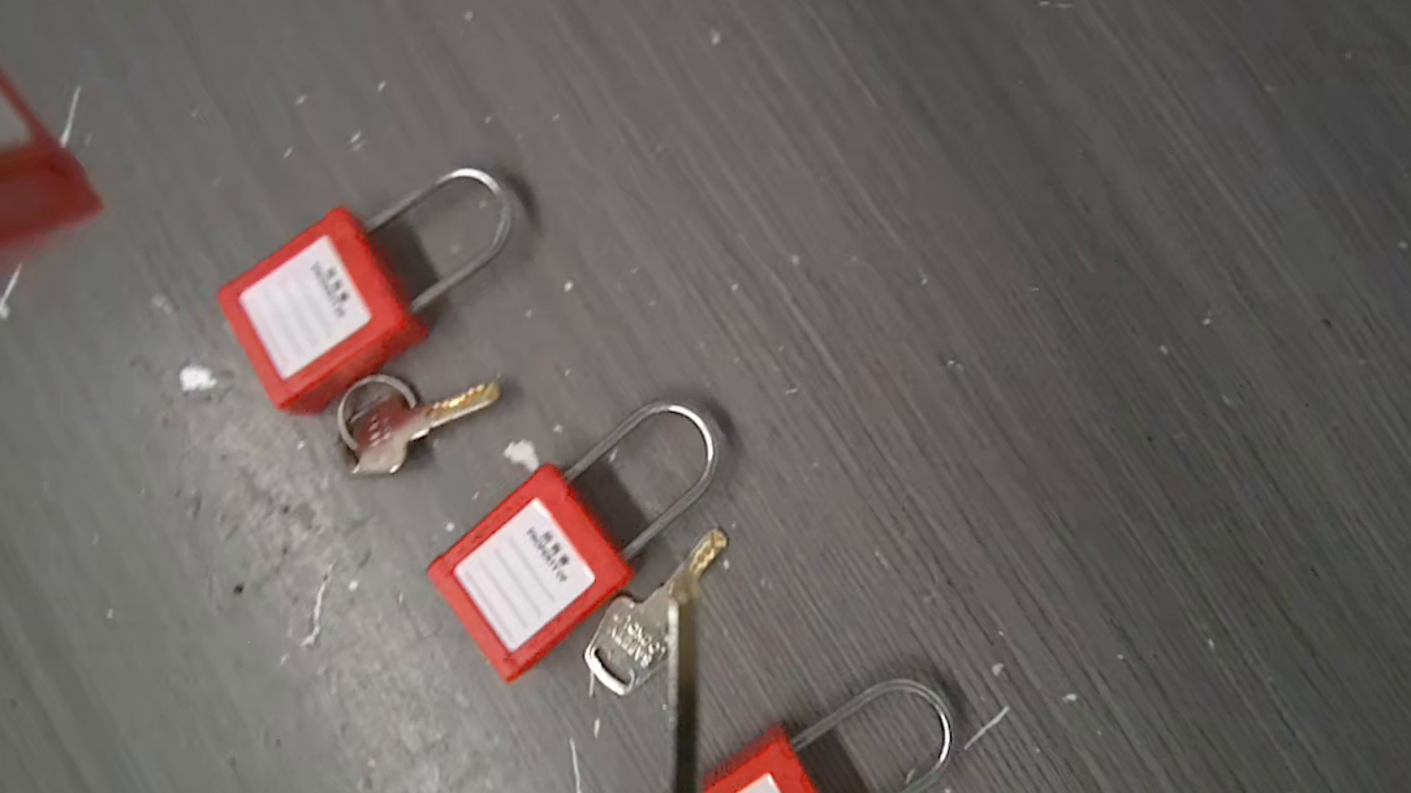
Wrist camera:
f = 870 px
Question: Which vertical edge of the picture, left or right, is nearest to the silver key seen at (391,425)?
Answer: left

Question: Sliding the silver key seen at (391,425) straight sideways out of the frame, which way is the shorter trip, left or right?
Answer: left

